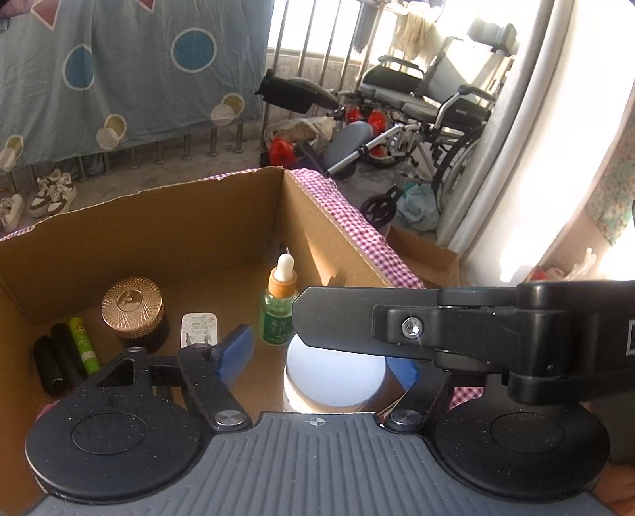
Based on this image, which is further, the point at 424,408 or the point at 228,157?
the point at 228,157

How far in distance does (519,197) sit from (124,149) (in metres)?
1.658

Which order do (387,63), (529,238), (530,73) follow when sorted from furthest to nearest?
(387,63) > (529,238) > (530,73)

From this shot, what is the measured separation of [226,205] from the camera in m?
0.243

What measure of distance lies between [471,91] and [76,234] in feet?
3.861

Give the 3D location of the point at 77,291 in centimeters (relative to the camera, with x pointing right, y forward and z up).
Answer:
(-21.6, 20.2, -2.7)

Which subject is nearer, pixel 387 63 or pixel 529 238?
pixel 529 238

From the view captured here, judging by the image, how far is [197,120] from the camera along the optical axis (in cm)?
118.9

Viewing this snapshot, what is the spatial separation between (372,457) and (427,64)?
1.780 m

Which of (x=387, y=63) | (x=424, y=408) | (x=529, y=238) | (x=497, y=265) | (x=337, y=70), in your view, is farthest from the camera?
(x=337, y=70)

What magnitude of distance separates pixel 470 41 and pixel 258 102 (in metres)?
1.141

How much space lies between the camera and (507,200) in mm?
868

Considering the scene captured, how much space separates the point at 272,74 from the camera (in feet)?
2.817

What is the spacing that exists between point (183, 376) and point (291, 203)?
19.6 centimetres

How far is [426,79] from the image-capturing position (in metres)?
1.234

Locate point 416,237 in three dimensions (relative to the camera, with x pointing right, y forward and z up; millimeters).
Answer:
(350, 1027, 86)

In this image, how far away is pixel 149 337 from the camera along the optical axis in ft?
0.659

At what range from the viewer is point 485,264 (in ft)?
3.323

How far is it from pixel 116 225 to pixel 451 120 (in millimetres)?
1107

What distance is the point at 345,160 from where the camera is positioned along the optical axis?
2.862 feet

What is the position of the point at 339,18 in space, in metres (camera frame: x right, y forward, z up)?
(0.108, 1.151, 1.249)

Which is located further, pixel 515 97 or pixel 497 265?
pixel 497 265

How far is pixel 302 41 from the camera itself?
118.6 cm
